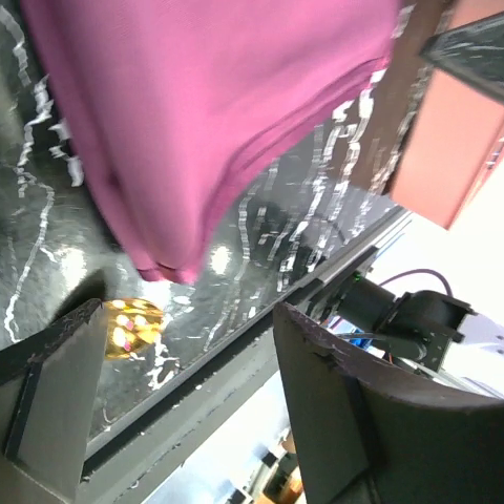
From the fingertips, the distance to the fabric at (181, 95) comes to 7.9 cm.
